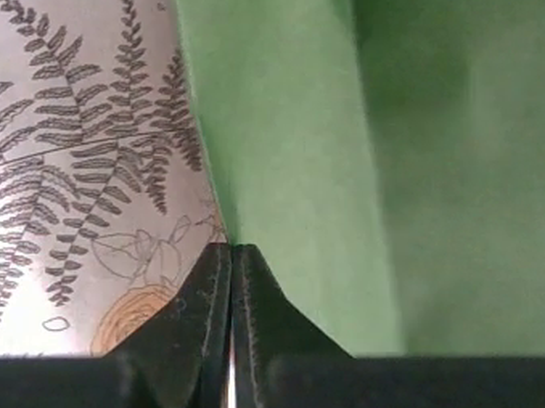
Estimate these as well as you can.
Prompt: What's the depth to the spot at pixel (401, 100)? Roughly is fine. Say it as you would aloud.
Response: two hundred nine millimetres

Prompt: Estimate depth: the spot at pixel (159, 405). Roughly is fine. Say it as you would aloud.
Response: forty-two millimetres

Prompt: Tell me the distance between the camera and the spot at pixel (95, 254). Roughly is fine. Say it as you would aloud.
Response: two hundred seventeen millimetres

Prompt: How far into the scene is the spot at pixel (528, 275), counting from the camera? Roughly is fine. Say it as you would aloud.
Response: two hundred thirty-three millimetres

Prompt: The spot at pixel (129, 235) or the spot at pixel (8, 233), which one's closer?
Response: the spot at pixel (8, 233)

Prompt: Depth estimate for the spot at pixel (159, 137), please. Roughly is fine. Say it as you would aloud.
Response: two hundred twenty-three millimetres

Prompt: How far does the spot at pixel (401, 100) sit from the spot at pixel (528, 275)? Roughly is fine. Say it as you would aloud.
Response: seventy-five millimetres

